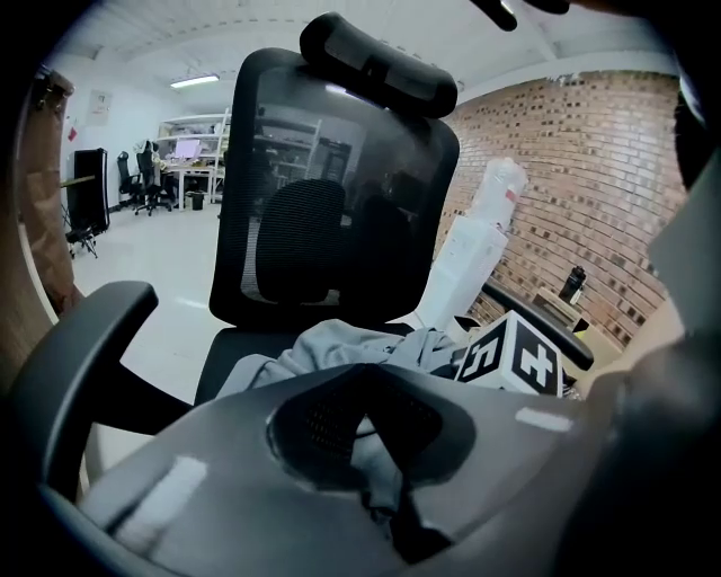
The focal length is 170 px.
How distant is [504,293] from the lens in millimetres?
281

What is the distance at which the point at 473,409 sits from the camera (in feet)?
0.159

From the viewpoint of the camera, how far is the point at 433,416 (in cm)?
5.4

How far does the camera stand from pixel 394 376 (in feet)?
0.268

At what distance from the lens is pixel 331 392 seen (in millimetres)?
69

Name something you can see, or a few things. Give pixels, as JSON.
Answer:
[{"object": "grey garment", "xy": [338, 338]}]
